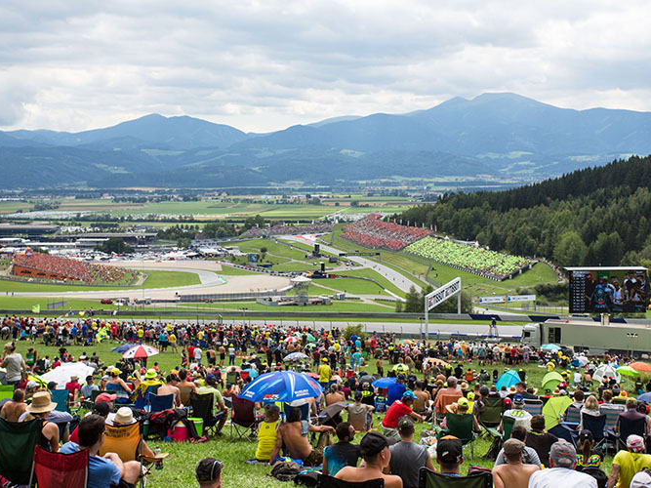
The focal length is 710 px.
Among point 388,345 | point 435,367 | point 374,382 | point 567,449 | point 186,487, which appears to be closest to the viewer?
point 567,449

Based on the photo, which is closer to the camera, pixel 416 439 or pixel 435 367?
pixel 416 439

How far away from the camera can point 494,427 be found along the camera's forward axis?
14.0 m

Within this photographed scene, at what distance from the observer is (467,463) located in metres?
12.4

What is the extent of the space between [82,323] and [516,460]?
3524 cm

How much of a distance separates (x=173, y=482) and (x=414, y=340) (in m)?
32.7

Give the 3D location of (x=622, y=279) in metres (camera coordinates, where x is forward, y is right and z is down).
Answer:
(40.62, 17.06, 2.05)

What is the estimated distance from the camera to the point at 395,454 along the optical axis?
8.36m

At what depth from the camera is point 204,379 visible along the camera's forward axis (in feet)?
59.4

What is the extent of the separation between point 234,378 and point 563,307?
53214 mm

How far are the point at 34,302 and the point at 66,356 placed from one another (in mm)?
38827

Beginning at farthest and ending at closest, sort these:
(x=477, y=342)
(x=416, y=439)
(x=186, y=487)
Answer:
(x=477, y=342), (x=416, y=439), (x=186, y=487)

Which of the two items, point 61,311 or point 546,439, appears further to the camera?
point 61,311

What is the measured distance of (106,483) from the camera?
7.83 meters

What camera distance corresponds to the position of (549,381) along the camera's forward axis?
2006 centimetres

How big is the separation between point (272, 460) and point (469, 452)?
4098 mm

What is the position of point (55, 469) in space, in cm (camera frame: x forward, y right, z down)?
(760, -289, 242)

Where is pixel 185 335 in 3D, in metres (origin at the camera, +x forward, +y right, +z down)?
(34.30, -6.74, 4.41)

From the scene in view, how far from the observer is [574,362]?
29250mm

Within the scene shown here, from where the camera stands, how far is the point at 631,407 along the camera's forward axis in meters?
12.5

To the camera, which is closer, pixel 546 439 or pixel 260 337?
pixel 546 439

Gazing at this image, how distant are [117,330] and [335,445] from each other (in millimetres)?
29287

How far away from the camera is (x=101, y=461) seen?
25.6ft
